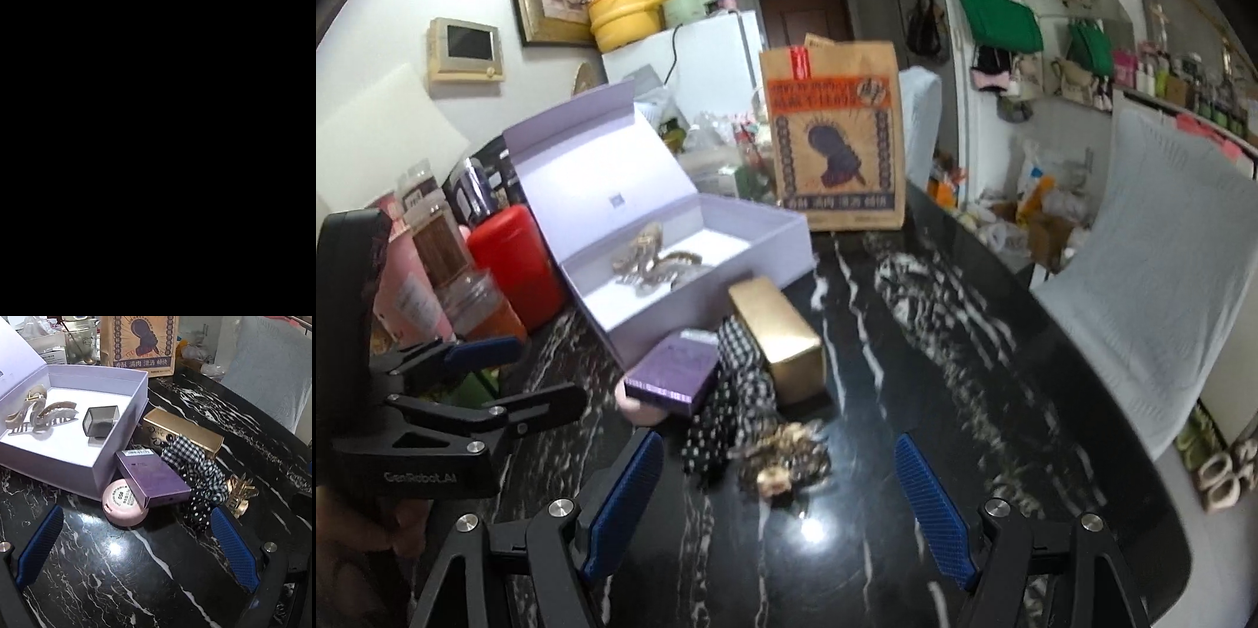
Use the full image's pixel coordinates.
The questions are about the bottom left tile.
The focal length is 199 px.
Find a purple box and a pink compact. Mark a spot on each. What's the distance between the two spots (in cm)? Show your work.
Purple box: pixel (152, 479), depth ≈ 19.2 cm
Pink compact: pixel (125, 501), depth ≈ 19.4 cm
Difference across the image ≈ 3.6 cm
Depth difference = 19.4 - 19.2 = 0.2 cm
Total distance = sqrt(difference across the image^2 + depth difference^2) = sqrt(3.6^2 + 0.2^2) = 3.6 cm
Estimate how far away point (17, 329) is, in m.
0.620
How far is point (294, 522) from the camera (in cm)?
18.7
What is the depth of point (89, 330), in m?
0.466
